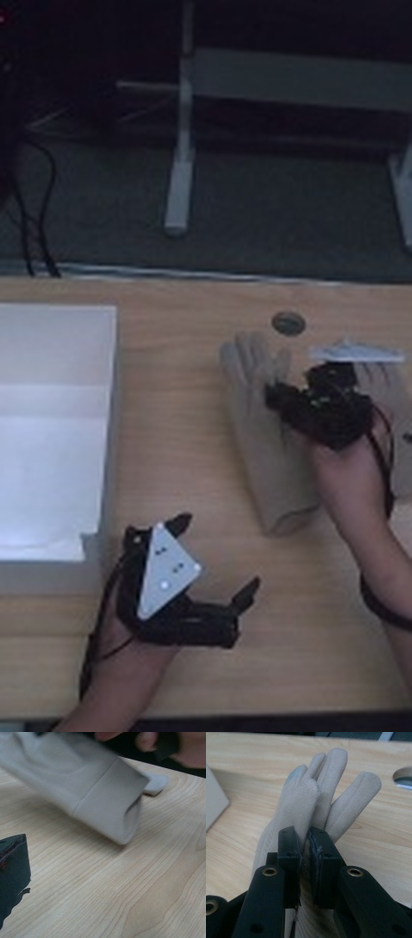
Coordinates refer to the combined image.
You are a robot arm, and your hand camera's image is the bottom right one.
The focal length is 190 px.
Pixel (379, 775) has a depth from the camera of 11.2 inches.
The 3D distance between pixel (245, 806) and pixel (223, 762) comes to 5.9 inches.
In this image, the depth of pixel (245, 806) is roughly 10.8 inches.
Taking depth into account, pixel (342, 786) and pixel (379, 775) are 2.1 inches apart.
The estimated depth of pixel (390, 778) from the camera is 10.9 inches.
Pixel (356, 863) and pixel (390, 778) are 5.7 inches apart.
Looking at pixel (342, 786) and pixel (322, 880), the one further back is pixel (342, 786).
